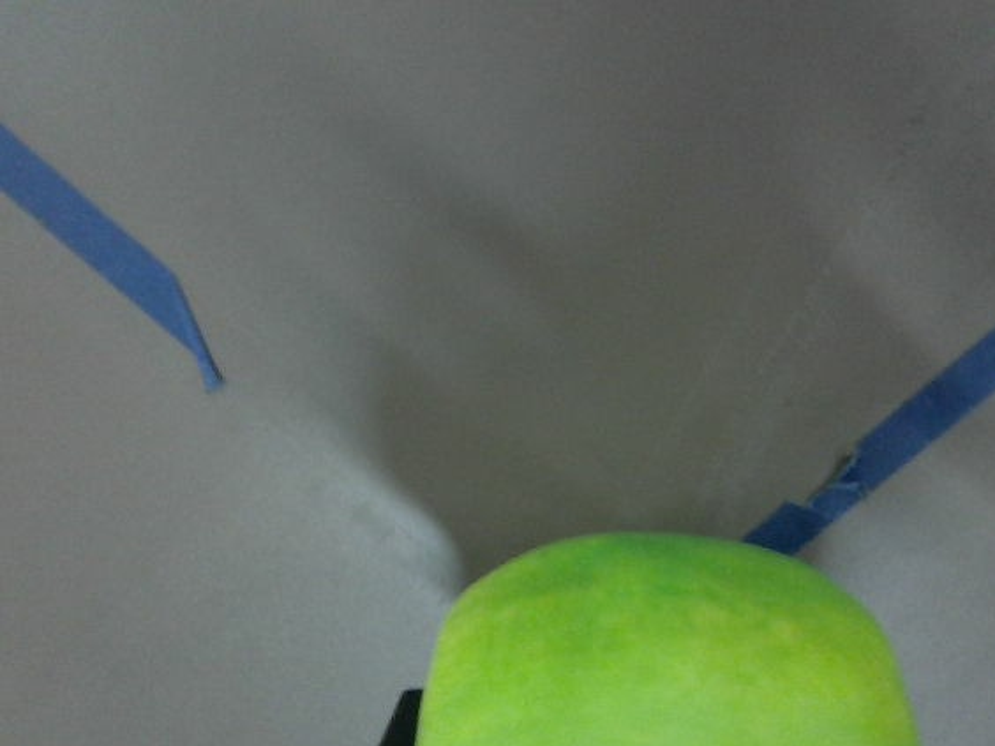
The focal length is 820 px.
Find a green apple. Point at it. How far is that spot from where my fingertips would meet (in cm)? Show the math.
Where the fingertips would meet: at (628, 718), depth ~ 16.0 cm
Green apple: at (637, 688), depth ~ 10.9 cm
Forward = object depth - fingertip depth = 10.9 - 16.0 = -5.1 cm
Right of the fingertips ~ -0.3 cm
Down from the fingertips ~ -2.2 cm
Total distance = sqrt(forward**2 + right**2 + down**2) = sqrt((-5.1)**2 + (-0.3)**2 + (-2.2)**2) = 5.6 cm
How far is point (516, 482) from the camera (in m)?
0.161
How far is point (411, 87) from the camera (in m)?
0.136
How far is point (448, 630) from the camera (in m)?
0.135
